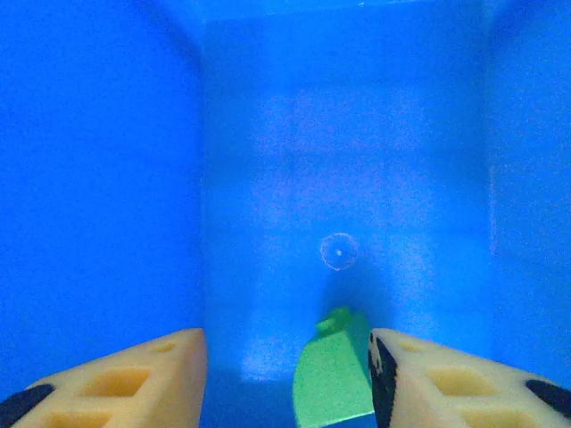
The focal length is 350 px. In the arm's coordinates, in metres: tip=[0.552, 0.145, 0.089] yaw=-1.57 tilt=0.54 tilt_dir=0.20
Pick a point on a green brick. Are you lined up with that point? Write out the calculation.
Green brick: pixel (335, 378)
Going straight down, the gripper lands at: (303, 303)
Offset right in the picture ~ 0.013 m
Offset up in the picture ~ -0.019 m
Picture right, in the arm's axes = (cos(yaw), sin(yaw)) = (cos(-1.57), sin(-1.57)) = (0.001, -1.000)
Picture up, in the arm's axes = (-sin(yaw), cos(yaw)) = (1.000, 0.001)
Move = offset right * picture right + offset up * picture up = 0.013 * (0.001, -1.000) + (-0.019) * (1.000, 0.001) = (-0.019, -0.013) m
Goal = tip + move = (0.552, 0.145) + (-0.019, -0.013) = (0.533, 0.132) m
Length of the move = sqrt((-0.019)**2 + (-0.013)**2) = 0.023 m
Lined up (within 0.02 m)? 0.023 >= 0.02, so no
